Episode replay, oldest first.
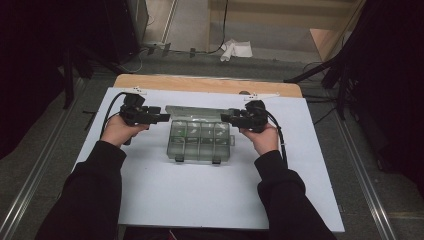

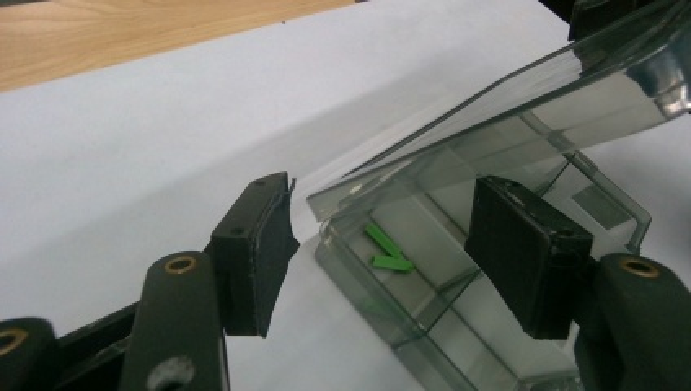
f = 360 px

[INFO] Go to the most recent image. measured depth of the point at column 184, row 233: 7.2 inches
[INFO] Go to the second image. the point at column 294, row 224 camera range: 8.0 inches
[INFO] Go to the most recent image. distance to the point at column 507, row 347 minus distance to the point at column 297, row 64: -3.5 inches
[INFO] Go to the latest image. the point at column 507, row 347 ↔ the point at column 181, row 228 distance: 7.2 inches
